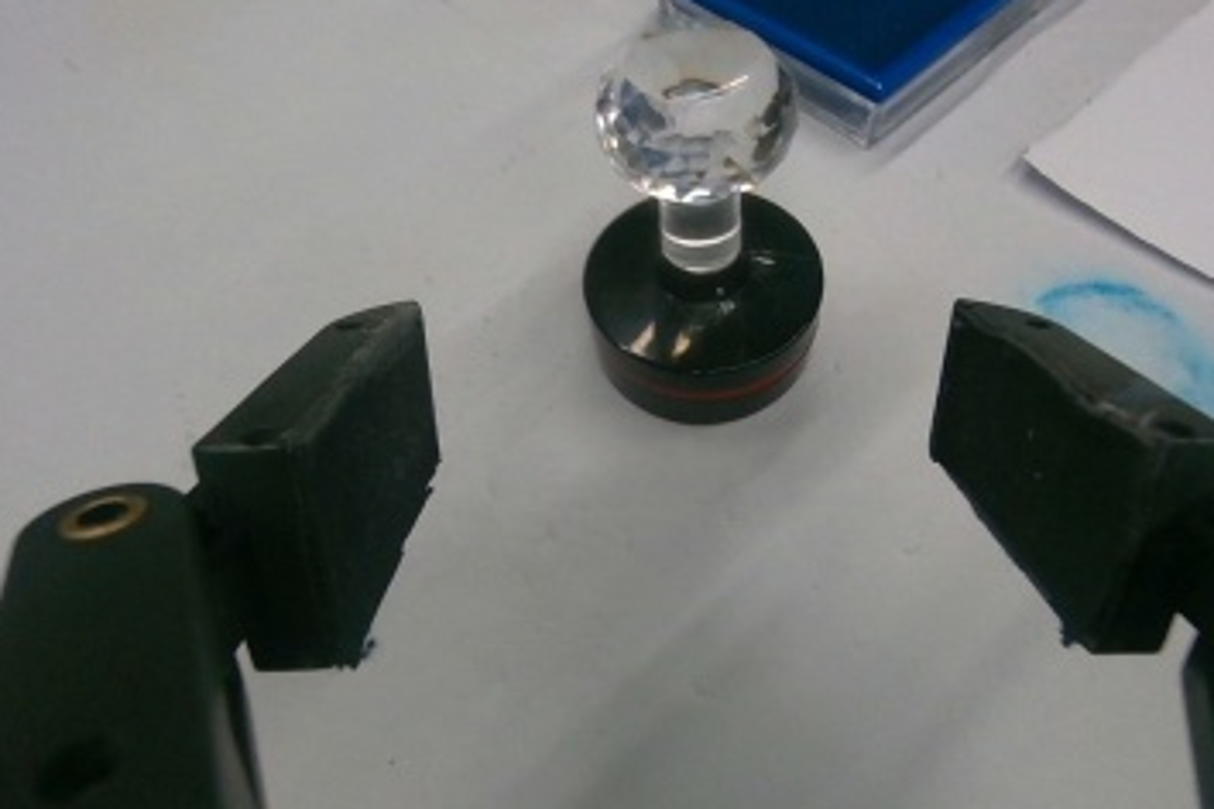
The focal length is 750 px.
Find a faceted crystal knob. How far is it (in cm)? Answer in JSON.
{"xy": [694, 97], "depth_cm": 11.7}
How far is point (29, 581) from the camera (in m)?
0.061
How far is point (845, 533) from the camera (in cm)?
15.5
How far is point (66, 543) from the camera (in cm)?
6.6
